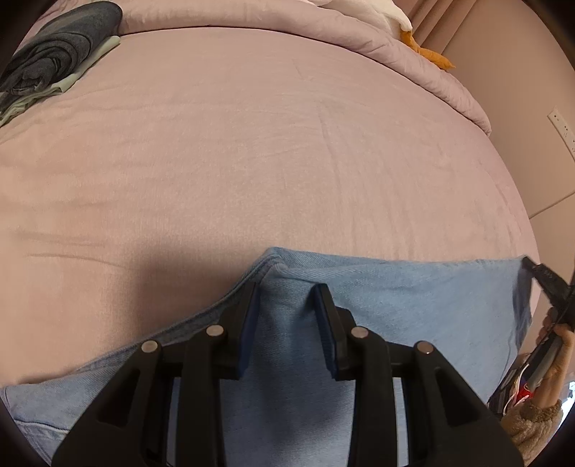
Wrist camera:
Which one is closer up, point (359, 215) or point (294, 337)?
Point (294, 337).
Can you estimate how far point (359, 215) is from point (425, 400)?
~13cm.
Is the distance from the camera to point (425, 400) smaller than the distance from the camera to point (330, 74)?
Yes.
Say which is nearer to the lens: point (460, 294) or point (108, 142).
Point (108, 142).
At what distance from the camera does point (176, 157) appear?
~14cm.
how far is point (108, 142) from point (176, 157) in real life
~7cm.
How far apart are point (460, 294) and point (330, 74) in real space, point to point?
~32cm.
